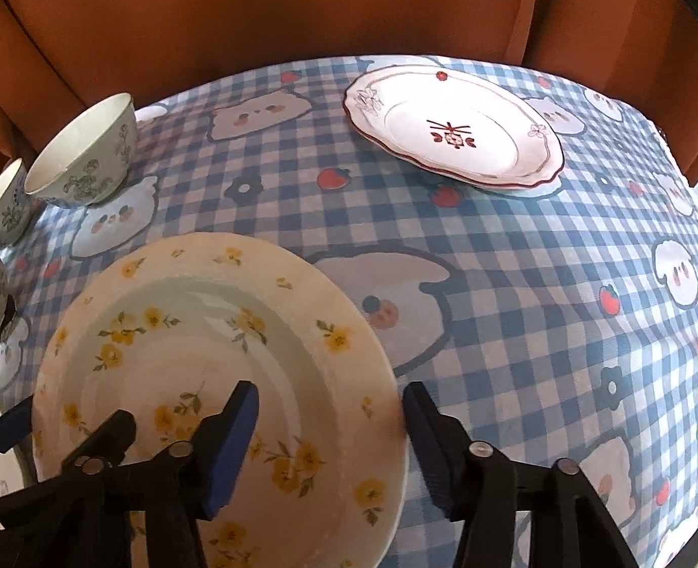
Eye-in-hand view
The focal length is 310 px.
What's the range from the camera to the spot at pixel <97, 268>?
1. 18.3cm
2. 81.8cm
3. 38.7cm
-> 1
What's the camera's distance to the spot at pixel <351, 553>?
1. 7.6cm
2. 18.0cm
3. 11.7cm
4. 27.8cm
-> 1
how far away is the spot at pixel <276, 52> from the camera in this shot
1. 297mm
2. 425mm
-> 1
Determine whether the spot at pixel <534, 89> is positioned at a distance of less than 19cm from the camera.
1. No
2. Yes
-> 1
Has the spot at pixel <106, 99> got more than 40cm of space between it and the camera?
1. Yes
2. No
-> 2
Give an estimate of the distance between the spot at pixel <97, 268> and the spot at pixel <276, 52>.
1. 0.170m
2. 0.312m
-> 2
